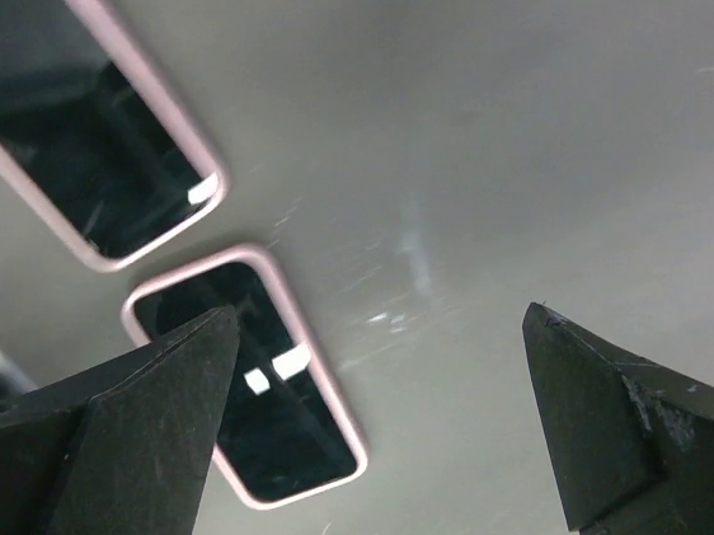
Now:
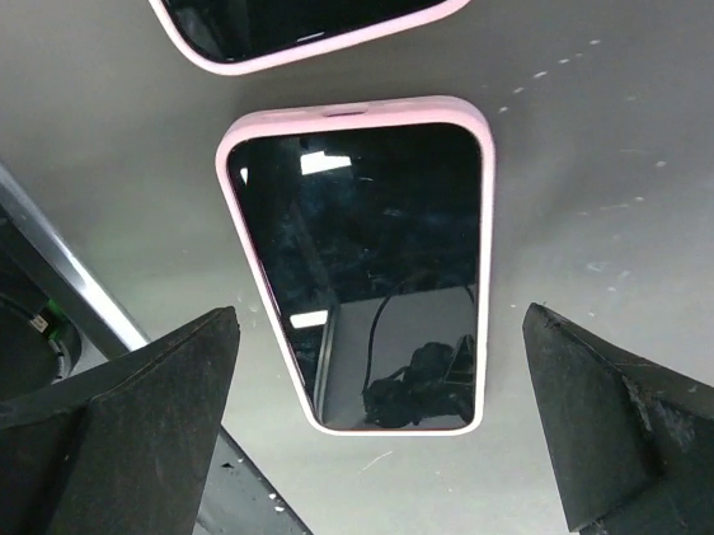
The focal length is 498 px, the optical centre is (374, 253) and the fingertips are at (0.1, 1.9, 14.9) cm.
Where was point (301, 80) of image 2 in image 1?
[159, 262]
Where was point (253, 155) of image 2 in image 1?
[147, 304]
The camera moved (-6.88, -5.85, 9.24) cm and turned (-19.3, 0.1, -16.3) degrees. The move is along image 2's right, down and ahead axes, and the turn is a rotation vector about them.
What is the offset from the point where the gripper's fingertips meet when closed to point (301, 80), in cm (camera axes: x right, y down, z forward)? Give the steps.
Match in image 1: (159, 262)
Lens distortion: small
With the camera's turn undone = (159, 262) rotated by (19.3, -0.1, 16.3) degrees = (173, 23)
Shift in x = 173 − 301 = -128 px
Pixels from centre = 173 − 374 = -201 px
Depth = (focal length × move right − pixels from centre × move ahead) / shift = (498 × (-6.88) − (-201) × 9.24) / (-128) = (-3426.24 − (-1857.24)) / (-128) = -1569 / (-128) = 12.3 cm
Right of the camera = (x − centre x) × depth / focal length = (301 − 374) × 12.3 / 498 = -1.8 cm
Down from the camera = (y − centre y) × depth / focal length = (80 − 253) × 12.3 / 498 = -4.3 cm
Offset = (right, down, depth) − fingertips = (-1.8, -4.3, 12.3) − (0.1, 1.9, 14.9) = (-1.9, -6.2, -2.6) cm
Would closing now pinch that exact spot? no
